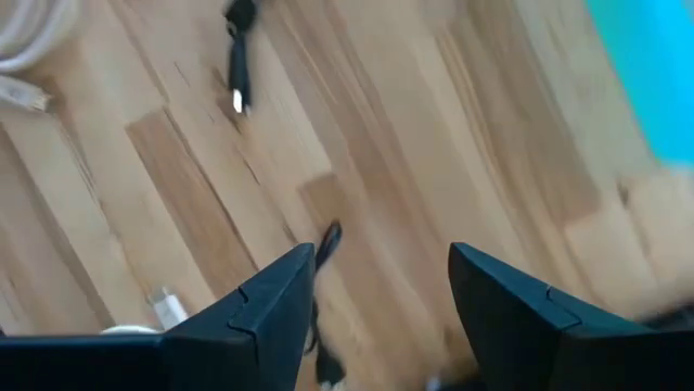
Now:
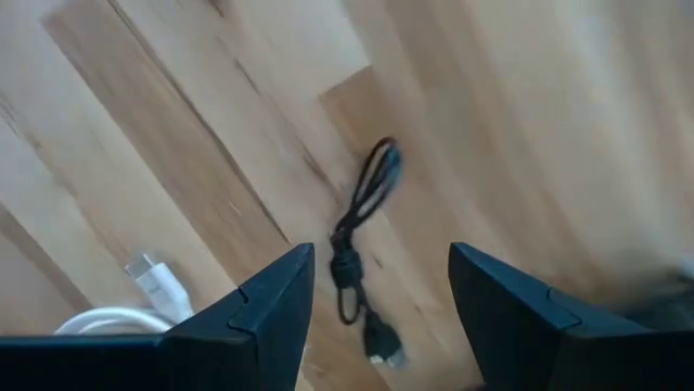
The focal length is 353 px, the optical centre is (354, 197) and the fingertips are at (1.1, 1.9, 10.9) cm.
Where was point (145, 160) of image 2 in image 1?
[175, 222]
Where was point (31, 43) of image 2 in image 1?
[115, 140]
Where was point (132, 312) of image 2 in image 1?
[146, 329]
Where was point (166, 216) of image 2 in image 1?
[183, 261]
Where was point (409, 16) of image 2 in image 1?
[358, 143]
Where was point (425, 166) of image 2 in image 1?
[365, 240]
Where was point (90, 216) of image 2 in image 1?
[129, 258]
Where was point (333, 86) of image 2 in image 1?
[307, 181]
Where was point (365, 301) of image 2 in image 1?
[319, 337]
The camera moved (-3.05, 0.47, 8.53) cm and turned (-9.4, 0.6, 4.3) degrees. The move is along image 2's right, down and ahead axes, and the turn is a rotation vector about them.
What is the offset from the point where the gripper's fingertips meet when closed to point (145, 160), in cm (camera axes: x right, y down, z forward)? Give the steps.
Match in image 1: (175, 222)
Lens distortion: small
Without the rotation = (175, 222) rotated by (9.4, -0.6, -4.3) degrees = (171, 178)
Parallax in x = 171 - 145 = 26 px
Pixels from centre = 171 - 354 = -183 px
Depth = (focal length * move right - pixels from centre * move ahead) / parallax = (353 * (-3.05) - (-183) * 8.53) / 26 = (-1076.65 - (-1560.99)) / 26 = 484.34 / 26 = 18.6 cm
Right of the camera: about -11.2 cm
Down from the camera: about -1.9 cm
Offset = (right, down, depth) - fingertips = (-11.2, -1.9, 18.6) - (1.1, 1.9, 10.9) = (-12.3, -3.8, 7.7) cm
If I closed now, would that point be between the fingertips? no
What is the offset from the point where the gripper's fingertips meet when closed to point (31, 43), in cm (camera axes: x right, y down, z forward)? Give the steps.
Match in image 1: (115, 140)
Lens distortion: small
Without the rotation = (115, 140) rotated by (9.4, -0.6, -4.3) degrees = (95, 97)
Parallax in x = 95 - 31 = 64 px
Pixels from centre = 95 - 354 = -259 px
Depth = (focal length * move right - pixels from centre * move ahead) / parallax = (353 * (-3.05) - (-259) * 8.53) / 64 = (-1076.65 - (-2209.27)) / 64 = 1132.62 / 64 = 17.7 cm
Right of the camera: about -16.4 cm
Down from the camera: about -7.8 cm
Offset = (right, down, depth) - fingertips = (-16.4, -7.8, 17.7) - (1.1, 1.9, 10.9) = (-17.5, -9.7, 6.8) cm
If I closed now, would that point be between the fingertips? no
